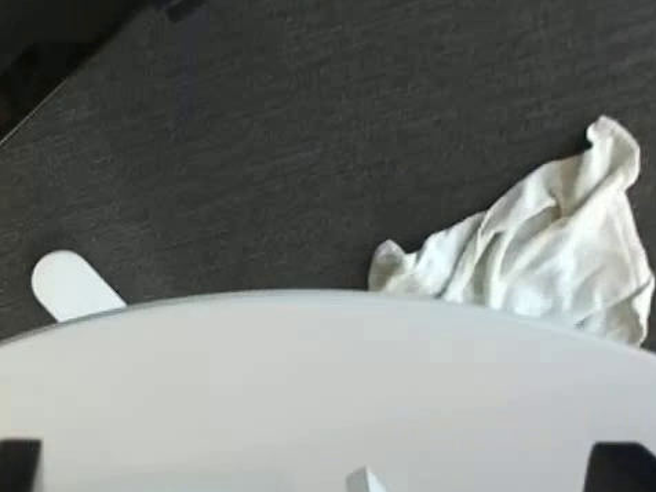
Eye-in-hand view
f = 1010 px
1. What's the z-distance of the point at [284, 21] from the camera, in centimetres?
130.9
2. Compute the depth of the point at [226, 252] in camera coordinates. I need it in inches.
53.7
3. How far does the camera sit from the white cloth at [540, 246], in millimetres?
1342
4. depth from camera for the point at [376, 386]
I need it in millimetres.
563
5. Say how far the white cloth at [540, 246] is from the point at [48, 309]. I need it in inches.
25.3
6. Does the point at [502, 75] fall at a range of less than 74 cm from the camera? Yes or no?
no
